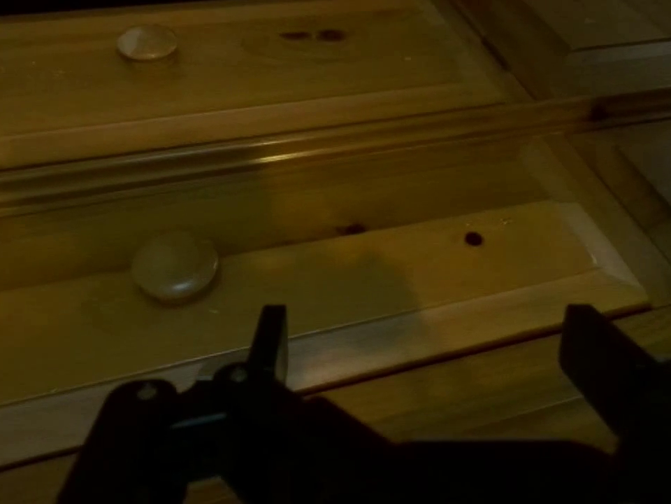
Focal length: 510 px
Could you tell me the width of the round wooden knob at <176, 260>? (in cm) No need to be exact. 4 cm
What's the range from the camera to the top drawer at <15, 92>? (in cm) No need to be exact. 37 cm
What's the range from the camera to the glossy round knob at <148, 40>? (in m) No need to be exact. 0.41 m
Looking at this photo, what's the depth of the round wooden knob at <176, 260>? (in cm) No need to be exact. 28 cm
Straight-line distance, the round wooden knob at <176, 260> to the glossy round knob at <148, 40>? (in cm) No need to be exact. 22 cm
